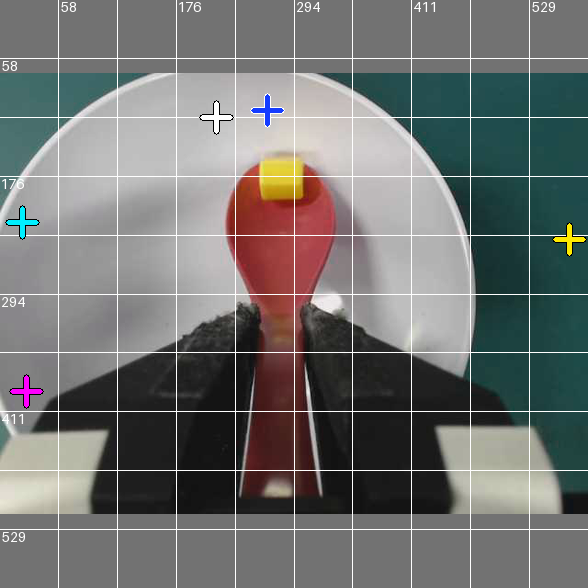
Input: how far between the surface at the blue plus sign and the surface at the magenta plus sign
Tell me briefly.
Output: Best guess: 13cm.
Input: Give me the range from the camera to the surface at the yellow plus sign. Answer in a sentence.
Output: I'd estimate 25cm.
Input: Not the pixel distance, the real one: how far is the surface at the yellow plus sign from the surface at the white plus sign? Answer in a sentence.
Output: It comes to 15cm.
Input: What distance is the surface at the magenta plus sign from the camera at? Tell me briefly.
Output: Estimated at 19cm.
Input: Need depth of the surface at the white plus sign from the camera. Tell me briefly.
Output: Estimated at 22cm.
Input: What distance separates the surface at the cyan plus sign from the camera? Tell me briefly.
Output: Depth: 20cm.
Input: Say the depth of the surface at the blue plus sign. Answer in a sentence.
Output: I'd estimate 22cm.
